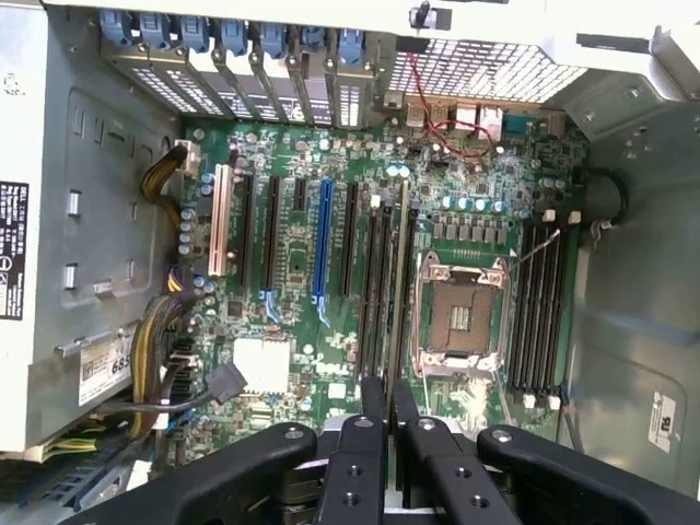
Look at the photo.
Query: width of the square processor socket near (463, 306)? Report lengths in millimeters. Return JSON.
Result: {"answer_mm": 48}
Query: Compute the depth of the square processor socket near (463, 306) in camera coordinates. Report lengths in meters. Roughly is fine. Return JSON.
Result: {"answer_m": 0.35}
